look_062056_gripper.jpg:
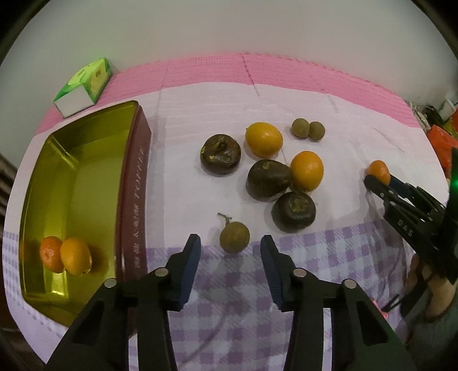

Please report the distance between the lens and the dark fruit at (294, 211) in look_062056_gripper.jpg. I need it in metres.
~0.142m.

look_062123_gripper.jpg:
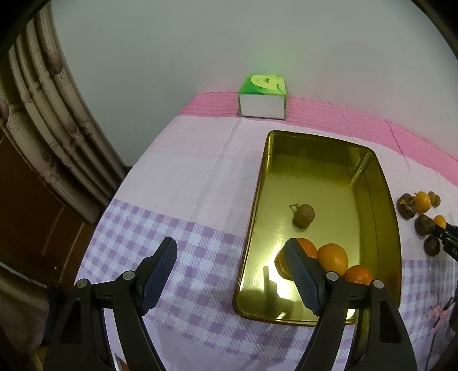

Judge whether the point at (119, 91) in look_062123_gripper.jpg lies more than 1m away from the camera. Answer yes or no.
No.

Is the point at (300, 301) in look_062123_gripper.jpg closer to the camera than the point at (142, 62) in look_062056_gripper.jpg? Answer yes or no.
Yes.

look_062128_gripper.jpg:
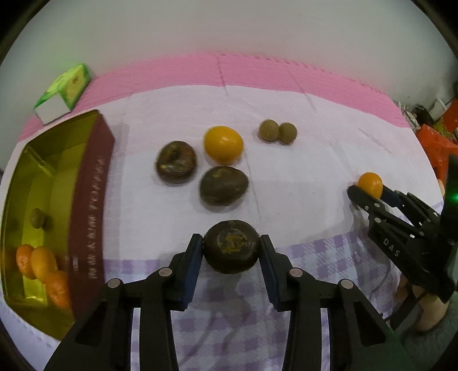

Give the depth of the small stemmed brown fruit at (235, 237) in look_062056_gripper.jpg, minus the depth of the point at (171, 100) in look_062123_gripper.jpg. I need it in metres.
-0.377m.

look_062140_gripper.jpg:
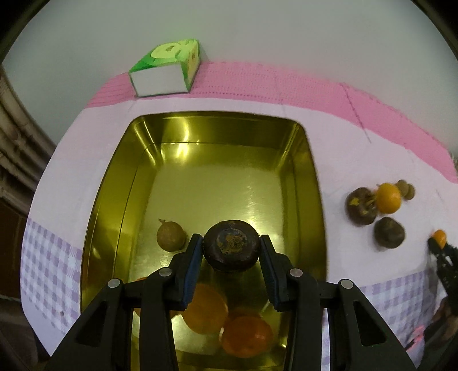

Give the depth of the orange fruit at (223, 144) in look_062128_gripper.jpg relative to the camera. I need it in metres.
~0.154m.

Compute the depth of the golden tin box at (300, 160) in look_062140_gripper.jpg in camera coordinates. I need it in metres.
~0.155m.

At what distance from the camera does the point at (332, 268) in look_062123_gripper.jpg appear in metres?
~0.139m.

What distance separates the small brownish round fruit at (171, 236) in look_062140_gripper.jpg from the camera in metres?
~0.133m.

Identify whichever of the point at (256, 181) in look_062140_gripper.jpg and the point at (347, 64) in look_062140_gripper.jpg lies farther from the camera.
The point at (347, 64) in look_062140_gripper.jpg.

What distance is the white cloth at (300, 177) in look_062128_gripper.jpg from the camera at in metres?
~0.180m.

